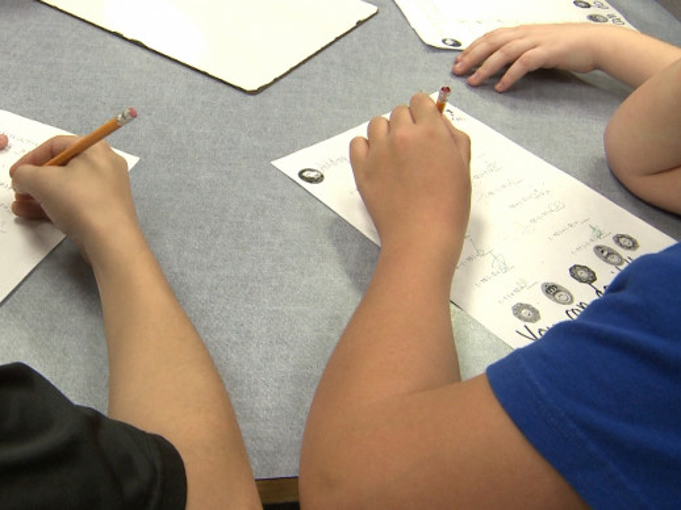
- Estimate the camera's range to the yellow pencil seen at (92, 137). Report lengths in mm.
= 555
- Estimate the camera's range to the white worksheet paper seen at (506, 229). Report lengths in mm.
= 594
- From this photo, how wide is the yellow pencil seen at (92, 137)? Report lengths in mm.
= 7
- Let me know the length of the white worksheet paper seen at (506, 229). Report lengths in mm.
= 275
